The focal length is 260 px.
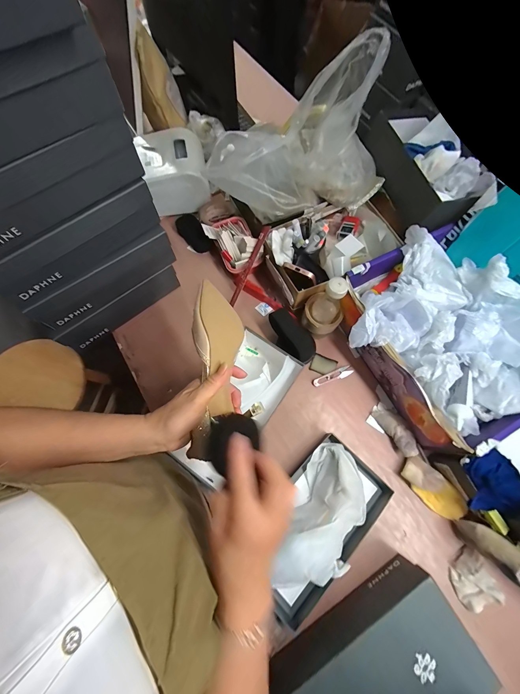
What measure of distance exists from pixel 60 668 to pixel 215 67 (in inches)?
53.26

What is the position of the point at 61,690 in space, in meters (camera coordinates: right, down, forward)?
(-0.111, 0.192, 0.148)

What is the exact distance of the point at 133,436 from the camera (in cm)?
29.9

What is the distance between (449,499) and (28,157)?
88.0 centimetres

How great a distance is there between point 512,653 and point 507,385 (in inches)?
23.98

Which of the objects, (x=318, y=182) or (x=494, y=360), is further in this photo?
(x=318, y=182)

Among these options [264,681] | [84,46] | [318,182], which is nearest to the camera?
[264,681]

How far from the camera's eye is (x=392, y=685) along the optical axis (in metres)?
0.389

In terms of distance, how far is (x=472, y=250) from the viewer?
57.7 centimetres

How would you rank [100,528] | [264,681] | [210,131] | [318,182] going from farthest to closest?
[210,131]
[318,182]
[264,681]
[100,528]

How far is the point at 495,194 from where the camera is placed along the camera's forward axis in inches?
20.23

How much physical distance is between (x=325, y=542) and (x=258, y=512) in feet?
0.972

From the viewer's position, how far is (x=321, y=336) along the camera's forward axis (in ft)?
2.180

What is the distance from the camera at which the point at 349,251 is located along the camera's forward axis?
25.27 inches

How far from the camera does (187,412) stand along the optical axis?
0.307 m

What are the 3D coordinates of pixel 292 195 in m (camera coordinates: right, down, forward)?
(0.076, -0.360, 0.629)

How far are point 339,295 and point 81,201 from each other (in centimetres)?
46.4

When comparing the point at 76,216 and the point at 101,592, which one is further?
the point at 76,216

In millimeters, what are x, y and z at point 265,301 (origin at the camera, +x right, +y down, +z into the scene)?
(14, -120, 702)

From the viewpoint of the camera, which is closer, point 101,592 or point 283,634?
point 101,592

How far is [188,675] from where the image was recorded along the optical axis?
0.649ft

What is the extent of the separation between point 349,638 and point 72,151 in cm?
82.5

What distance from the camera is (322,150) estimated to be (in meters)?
0.568
